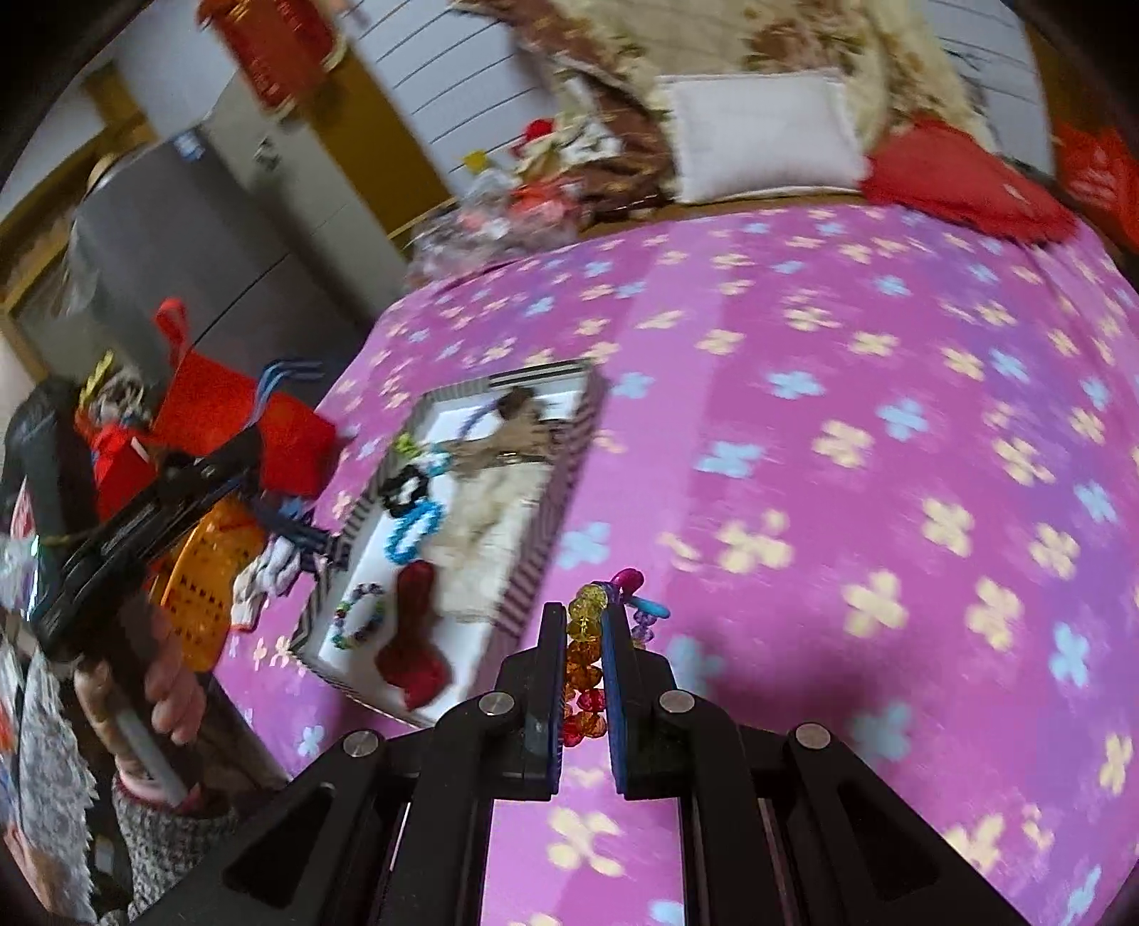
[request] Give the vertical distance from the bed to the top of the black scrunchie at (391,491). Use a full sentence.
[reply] Measured up from the bed, the highest point of the black scrunchie at (391,491) is at 0.018 m.
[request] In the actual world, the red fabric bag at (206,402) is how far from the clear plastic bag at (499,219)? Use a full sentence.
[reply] The distance separating the red fabric bag at (206,402) and the clear plastic bag at (499,219) is roughly 0.774 m.
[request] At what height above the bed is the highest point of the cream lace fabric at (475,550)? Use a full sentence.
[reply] The top of the cream lace fabric at (475,550) is 0.036 m above the bed.
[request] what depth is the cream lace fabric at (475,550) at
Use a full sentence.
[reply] The distance from the camera to the cream lace fabric at (475,550) is 0.312 m.
